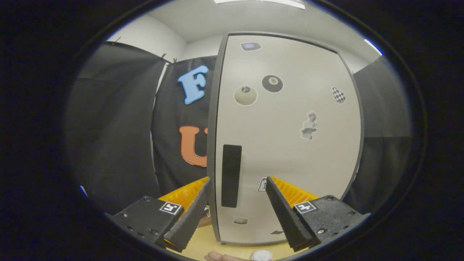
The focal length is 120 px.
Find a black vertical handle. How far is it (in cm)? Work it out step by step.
Pixel: (231, 175)
Endpoints: (221, 175), (239, 176)
Span in pixels = √((239 - 221)² + (176 - 175)²) = 18 px
Real span ≈ 3.6 cm
Distance = focal length × real span / span in pixels = 120 × 3.6 / 18 = 24.0 cm
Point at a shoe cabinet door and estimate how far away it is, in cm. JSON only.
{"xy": [290, 145], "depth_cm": 21.2}
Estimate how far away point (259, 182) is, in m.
0.222
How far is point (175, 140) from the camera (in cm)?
88.3
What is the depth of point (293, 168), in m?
0.211
